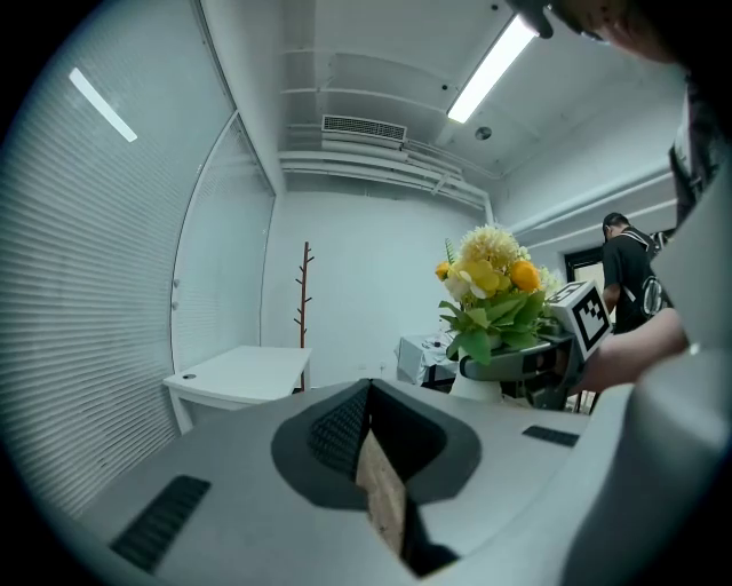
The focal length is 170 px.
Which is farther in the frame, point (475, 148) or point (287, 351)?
point (475, 148)

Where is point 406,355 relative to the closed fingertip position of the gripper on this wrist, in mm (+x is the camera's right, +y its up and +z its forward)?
(462, -696, 1868)

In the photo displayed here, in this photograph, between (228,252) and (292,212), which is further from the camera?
(292,212)

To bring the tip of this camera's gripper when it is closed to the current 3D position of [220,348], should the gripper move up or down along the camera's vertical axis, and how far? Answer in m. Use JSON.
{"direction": "down", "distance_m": 0.332}

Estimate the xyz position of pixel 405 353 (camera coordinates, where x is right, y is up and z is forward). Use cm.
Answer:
(46.6, -73.8, 202.6)

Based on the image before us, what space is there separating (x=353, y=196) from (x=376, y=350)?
2172 mm

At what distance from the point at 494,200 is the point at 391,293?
2.391m

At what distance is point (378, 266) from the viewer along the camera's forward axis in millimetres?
2258

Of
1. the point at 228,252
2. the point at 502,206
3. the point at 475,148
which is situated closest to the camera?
the point at 228,252

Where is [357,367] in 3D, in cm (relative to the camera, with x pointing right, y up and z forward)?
(-12.9, -96.1, 210.3)

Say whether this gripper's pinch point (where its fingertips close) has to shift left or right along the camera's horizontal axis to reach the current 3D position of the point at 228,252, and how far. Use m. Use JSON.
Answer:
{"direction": "left", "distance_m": 1.034}

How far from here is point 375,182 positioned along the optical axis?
237.4cm

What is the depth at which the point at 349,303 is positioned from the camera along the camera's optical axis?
2.149 metres

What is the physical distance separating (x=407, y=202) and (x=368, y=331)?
200.8 centimetres

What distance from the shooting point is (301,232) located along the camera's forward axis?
6.918 ft

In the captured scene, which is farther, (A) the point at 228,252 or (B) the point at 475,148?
(B) the point at 475,148

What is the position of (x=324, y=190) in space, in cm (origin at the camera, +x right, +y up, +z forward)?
(-61.7, 146.7, 221.4)

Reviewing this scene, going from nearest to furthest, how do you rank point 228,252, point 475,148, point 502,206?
point 228,252
point 475,148
point 502,206

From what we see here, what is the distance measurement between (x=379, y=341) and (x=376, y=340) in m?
0.035

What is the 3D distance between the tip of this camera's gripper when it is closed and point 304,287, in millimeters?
1665

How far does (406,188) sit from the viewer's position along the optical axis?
2.467 metres

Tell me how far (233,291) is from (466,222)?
3354 mm

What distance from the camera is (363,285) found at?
219.9 centimetres

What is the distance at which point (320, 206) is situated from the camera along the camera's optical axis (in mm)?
2185

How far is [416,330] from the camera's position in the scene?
90.07 inches

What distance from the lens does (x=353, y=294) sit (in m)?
2.167

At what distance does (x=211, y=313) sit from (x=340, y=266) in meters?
1.518
